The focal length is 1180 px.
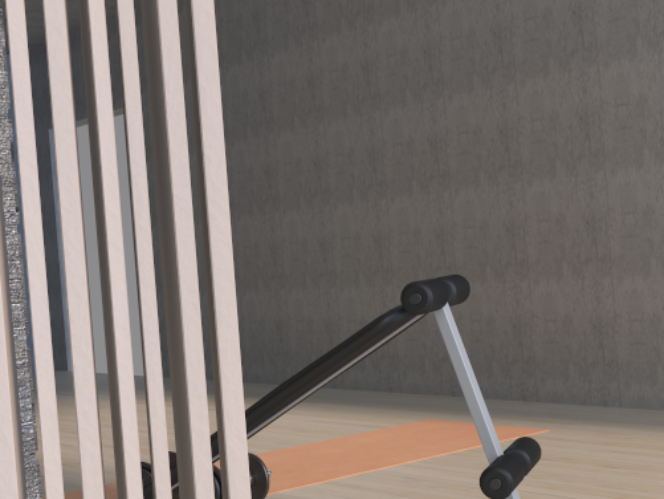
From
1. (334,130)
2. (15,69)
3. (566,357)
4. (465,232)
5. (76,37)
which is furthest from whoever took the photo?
(76,37)

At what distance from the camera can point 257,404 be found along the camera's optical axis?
3033 mm

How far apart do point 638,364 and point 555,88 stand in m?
1.39

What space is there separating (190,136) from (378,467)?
4293mm

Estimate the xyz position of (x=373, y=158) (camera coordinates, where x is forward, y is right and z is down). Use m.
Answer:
(6.85, 0.23, -0.52)

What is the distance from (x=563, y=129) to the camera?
19.0 feet

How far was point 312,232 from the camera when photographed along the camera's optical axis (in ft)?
24.0

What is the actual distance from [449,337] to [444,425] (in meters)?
2.50

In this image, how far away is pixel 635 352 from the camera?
5.55 m

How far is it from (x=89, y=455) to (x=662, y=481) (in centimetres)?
346

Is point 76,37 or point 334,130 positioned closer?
point 334,130

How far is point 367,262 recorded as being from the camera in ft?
22.7

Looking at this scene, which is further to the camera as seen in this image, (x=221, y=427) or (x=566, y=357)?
(x=566, y=357)

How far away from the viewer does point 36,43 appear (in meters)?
9.79

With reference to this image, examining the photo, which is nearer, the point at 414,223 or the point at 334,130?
the point at 414,223

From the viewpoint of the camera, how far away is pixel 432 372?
21.6ft

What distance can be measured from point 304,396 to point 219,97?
2377 mm

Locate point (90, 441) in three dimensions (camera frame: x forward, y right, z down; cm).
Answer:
(76, -16, 12)

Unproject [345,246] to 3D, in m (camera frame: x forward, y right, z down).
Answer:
(7.07, 0.08, -0.02)

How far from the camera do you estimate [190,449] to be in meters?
0.82

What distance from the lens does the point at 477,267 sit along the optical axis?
20.6 ft

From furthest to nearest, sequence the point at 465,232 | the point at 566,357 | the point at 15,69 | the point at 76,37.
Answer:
the point at 76,37
the point at 465,232
the point at 566,357
the point at 15,69

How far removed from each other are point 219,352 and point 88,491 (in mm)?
138
